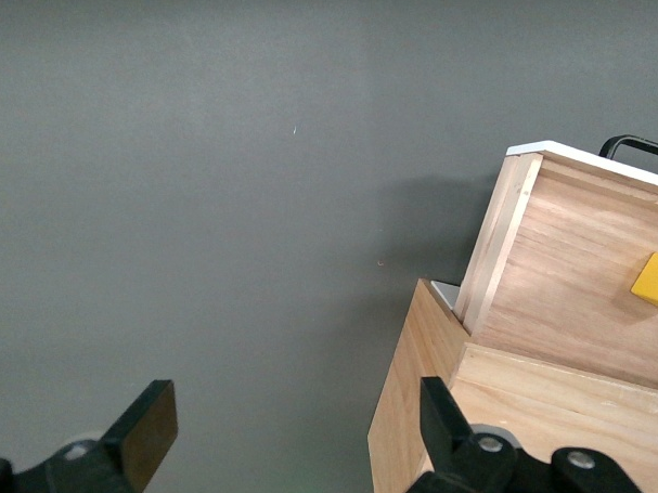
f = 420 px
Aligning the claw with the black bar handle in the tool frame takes 0.30 meters right and 0.14 meters up.
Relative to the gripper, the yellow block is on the right.
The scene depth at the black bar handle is 0.39 meters.
